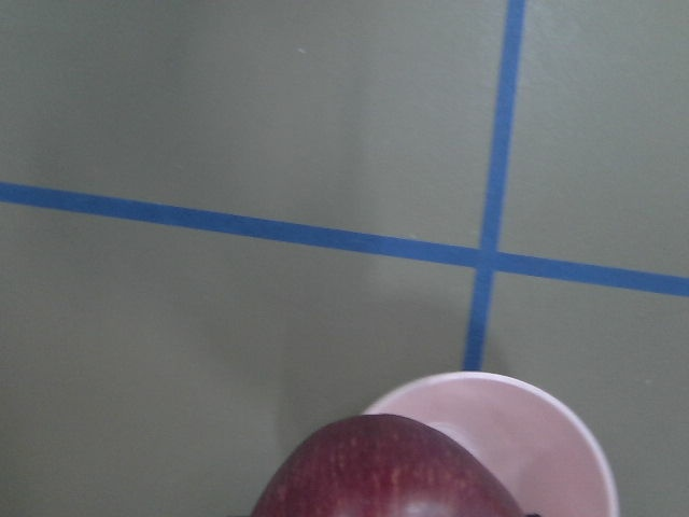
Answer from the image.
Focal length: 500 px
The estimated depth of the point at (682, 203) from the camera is 26.3 centimetres.
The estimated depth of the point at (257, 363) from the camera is 25.3 centimetres.
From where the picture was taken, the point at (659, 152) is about 26.3 centimetres away.
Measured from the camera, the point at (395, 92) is 26.1 centimetres away.
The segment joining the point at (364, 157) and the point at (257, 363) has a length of 11.9 centimetres.
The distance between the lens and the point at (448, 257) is 25.9 centimetres.
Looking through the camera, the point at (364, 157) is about 25.9 centimetres away.
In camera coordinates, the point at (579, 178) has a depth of 26.2 centimetres.
